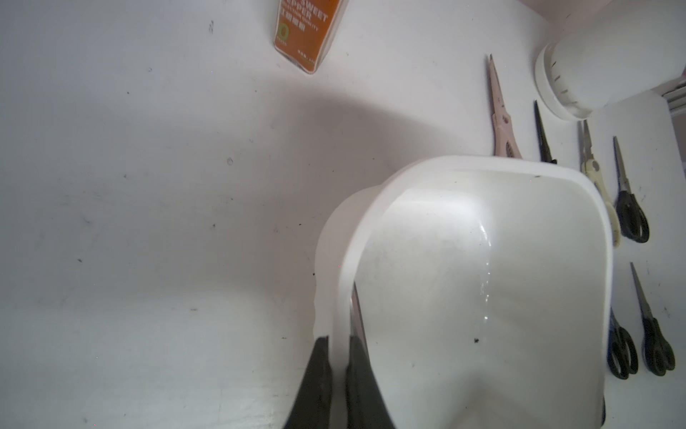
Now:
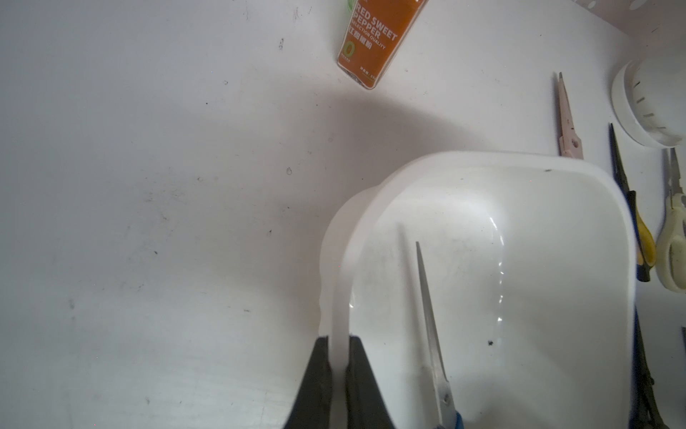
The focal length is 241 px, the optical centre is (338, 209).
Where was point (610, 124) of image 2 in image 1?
[535, 101]
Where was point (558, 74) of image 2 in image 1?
[489, 56]
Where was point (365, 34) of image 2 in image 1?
[297, 16]
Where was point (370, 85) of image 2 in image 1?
[310, 69]
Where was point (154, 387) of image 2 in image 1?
[92, 405]
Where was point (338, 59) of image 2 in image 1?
[274, 42]
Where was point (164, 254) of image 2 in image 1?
[90, 261]
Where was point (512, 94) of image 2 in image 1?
[449, 76]
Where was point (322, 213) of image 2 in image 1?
[269, 202]
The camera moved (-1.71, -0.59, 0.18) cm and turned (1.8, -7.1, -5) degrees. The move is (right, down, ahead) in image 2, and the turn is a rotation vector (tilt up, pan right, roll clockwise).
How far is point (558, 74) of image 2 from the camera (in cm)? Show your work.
Same point in image 1: (489, 56)
Lens distortion: small, but non-square pixels can throw off triangulation
Estimated depth ~ 30.5 cm
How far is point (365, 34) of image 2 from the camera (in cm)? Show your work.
Same point in image 1: (297, 16)
Lens distortion: small, but non-square pixels can throw off triangulation
Estimated depth ~ 18.0 cm
